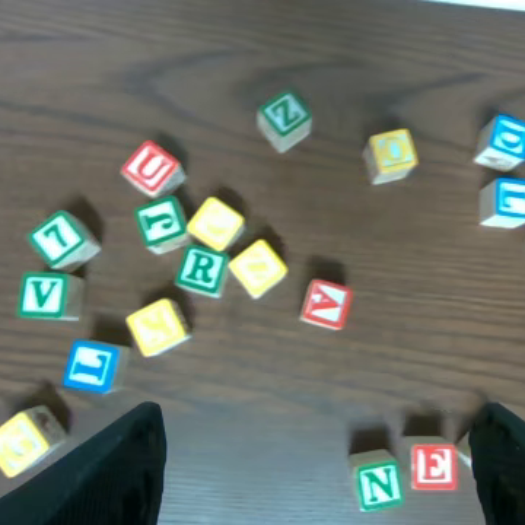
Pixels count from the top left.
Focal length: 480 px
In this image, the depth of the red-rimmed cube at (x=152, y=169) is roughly 33.6 cm.
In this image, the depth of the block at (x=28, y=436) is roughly 30.1 cm.
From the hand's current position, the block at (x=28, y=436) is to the left.
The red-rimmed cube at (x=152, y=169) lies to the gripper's left.
